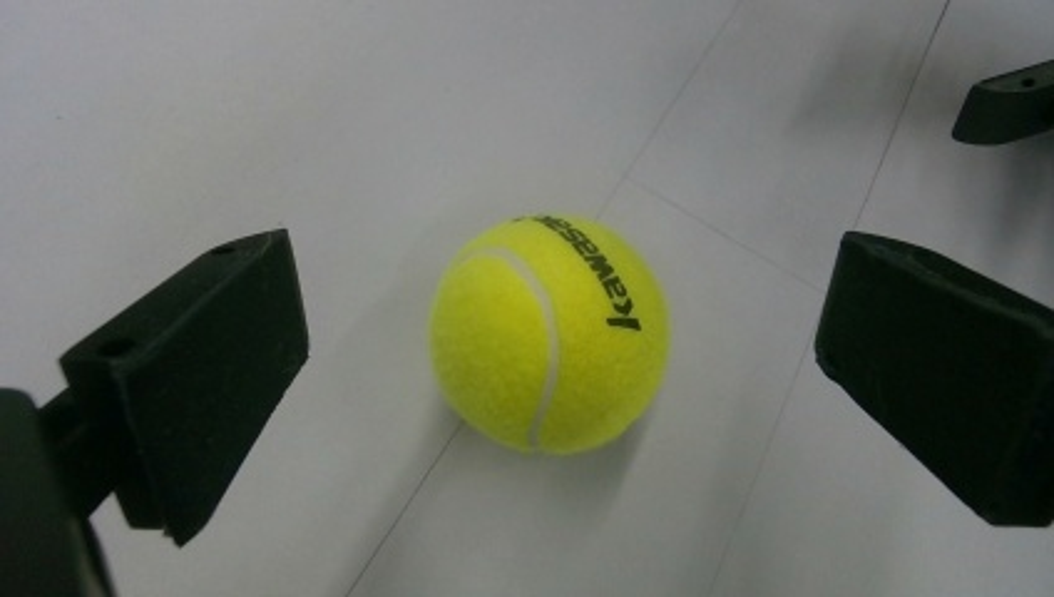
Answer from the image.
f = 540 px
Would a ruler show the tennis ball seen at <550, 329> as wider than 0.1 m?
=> Nope
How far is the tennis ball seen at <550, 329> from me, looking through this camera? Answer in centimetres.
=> 12.3 cm
